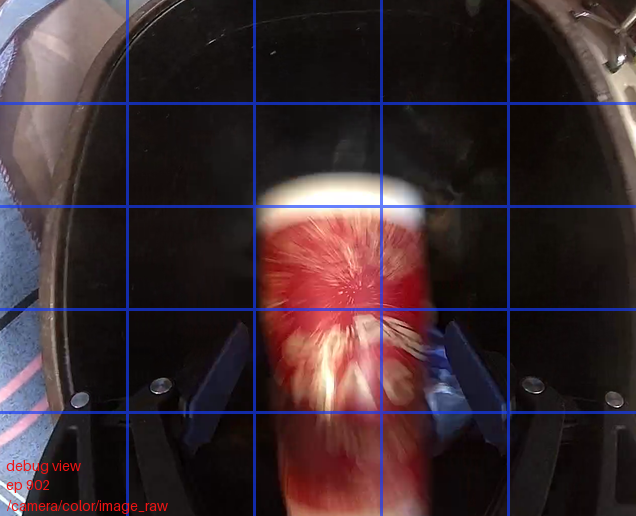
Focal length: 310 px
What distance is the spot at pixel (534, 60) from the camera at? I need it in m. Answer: roughly 0.095 m
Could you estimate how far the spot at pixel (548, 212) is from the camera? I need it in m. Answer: roughly 0.130 m
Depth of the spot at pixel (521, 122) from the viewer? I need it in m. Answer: roughly 0.127 m
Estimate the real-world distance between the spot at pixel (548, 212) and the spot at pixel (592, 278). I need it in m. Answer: roughly 0.045 m
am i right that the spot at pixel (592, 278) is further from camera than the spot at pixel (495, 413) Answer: yes
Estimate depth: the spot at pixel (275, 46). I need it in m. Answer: roughly 0.116 m
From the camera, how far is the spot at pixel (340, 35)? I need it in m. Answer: roughly 0.114 m
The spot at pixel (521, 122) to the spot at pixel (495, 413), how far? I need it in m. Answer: roughly 0.142 m
